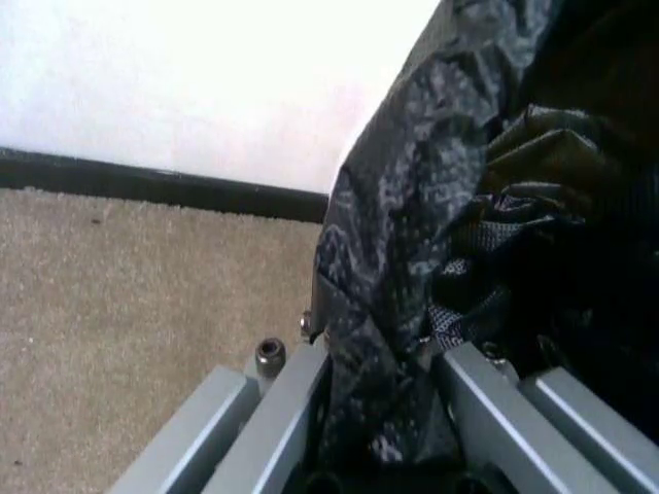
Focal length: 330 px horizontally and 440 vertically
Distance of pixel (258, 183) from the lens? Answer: 49.7 cm or so.
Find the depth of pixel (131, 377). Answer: Looks like 39.0 cm.
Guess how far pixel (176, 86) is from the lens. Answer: About 36.1 cm.
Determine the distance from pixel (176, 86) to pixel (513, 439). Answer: Around 39.2 cm.
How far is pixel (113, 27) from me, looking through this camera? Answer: 30.7 cm from the camera.
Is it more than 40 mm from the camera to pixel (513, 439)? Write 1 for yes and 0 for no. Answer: 1
